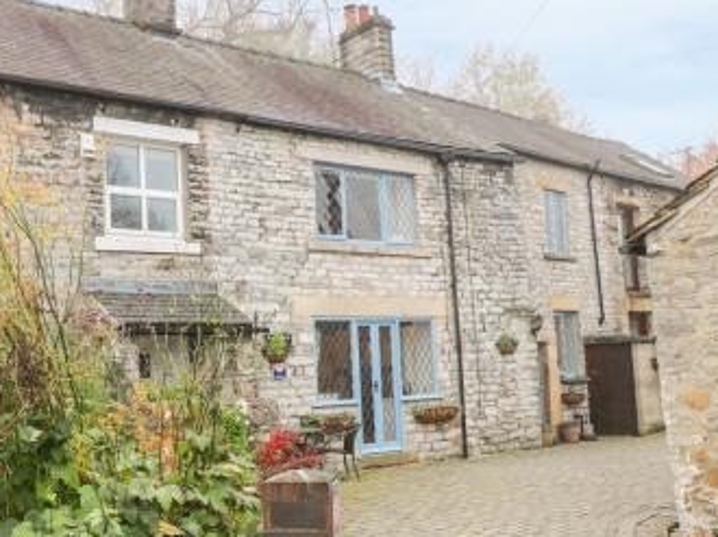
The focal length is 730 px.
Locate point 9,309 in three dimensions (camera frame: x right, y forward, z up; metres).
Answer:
(-1.65, 3.26, -0.19)

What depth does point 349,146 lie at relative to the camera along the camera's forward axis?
44.1ft

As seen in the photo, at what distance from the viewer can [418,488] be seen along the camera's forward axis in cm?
1072

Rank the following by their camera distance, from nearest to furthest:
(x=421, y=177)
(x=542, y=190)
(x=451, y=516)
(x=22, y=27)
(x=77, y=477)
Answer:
(x=77, y=477) → (x=451, y=516) → (x=22, y=27) → (x=421, y=177) → (x=542, y=190)

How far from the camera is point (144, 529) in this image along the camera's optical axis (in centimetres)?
316

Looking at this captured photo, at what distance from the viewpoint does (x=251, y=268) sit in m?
11.6

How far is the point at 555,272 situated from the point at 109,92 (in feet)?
36.6

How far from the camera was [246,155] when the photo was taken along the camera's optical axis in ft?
39.4

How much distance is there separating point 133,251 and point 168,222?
830mm

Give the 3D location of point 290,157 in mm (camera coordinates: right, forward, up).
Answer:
(-1229, 12562, 1859)

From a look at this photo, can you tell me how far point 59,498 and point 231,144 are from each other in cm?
912

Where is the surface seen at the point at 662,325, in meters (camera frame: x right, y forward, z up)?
(3.13, 8.30, -0.63)

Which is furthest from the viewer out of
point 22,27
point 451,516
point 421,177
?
point 421,177

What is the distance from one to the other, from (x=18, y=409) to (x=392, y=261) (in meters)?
10.7

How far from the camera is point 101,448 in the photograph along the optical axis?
358cm

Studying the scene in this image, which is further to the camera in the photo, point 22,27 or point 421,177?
point 421,177

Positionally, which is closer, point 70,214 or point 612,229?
point 70,214

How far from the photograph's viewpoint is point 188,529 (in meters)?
3.25

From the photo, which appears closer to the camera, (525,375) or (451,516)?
(451,516)

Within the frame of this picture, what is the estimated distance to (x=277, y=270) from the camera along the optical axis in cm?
1198

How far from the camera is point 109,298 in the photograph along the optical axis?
9.74 metres

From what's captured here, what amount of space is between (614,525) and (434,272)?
6.47 m

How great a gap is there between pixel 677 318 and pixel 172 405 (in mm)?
6045
